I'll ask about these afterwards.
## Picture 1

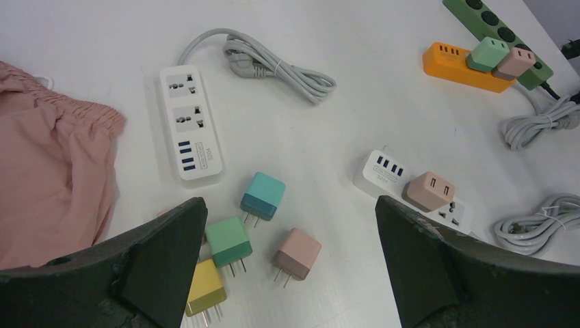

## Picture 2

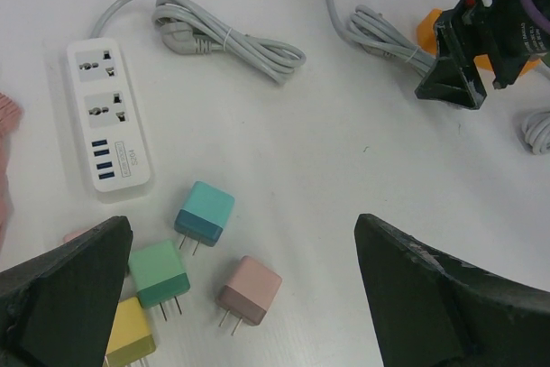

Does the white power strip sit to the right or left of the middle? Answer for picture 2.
left

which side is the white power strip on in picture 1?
left

